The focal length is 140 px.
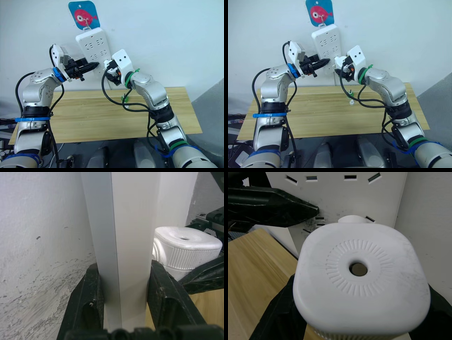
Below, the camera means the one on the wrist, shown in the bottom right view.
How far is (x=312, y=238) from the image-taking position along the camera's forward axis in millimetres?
69

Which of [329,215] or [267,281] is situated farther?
[267,281]

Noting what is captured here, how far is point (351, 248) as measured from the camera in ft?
0.221

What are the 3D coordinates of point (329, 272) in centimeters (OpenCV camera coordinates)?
(-0.5, 0.7, 6.1)

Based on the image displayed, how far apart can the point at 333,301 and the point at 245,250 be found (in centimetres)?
49.2

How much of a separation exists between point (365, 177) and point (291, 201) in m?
0.050

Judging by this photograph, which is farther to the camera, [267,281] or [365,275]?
[267,281]

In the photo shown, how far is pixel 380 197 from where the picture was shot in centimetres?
8.6

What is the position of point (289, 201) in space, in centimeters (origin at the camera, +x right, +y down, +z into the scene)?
(-3.5, -3.7, 9.1)

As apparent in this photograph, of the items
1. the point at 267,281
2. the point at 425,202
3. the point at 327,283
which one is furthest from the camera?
the point at 267,281

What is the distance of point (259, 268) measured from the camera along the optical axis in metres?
0.386

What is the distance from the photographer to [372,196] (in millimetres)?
87

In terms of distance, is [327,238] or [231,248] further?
[231,248]

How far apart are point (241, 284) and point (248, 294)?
40mm

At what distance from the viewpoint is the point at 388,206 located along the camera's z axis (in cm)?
8.8

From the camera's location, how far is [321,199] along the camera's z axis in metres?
0.097

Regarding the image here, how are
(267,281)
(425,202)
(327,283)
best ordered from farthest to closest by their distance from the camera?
(267,281) > (425,202) > (327,283)

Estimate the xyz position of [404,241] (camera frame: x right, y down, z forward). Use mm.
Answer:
(33, -8, 70)

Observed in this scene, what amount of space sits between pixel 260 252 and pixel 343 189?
1.409 ft

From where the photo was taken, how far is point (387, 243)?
6.9 centimetres

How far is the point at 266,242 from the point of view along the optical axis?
465 mm

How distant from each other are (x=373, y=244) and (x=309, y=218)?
2.23 inches
